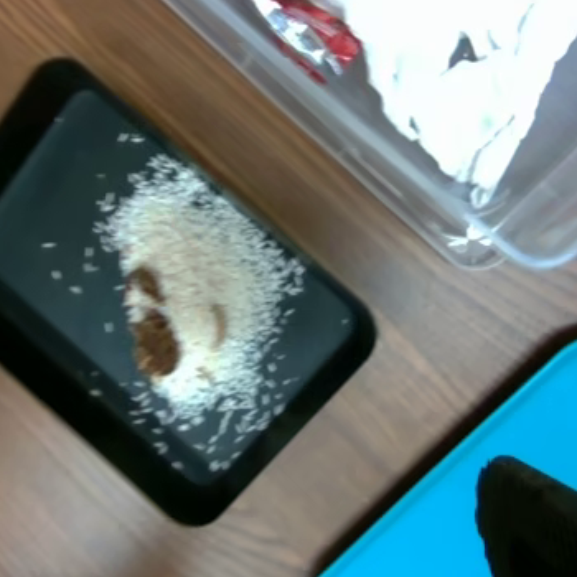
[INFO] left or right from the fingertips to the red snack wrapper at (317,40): right
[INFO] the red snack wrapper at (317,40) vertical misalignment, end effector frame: up by 6.6 centimeters
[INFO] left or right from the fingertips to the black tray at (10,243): left
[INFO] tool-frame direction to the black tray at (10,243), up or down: down
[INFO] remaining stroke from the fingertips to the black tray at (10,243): 28.7 centimeters
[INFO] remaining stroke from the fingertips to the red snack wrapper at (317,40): 25.1 centimeters
